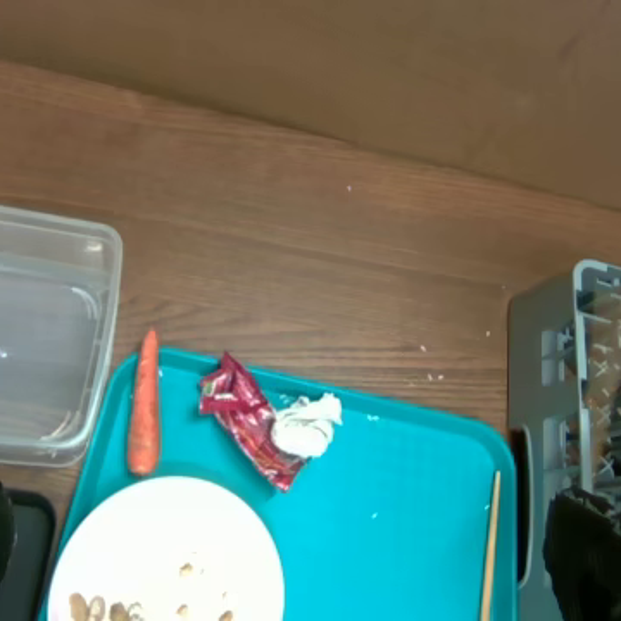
Which way should a wrist camera swing, left or right, to re-center its view from the carrot to the white tissue?
right

Imagine wiping the image blank with a sideways stroke beginning at the right border. Does the carrot vanish ahead of the centre point?
no

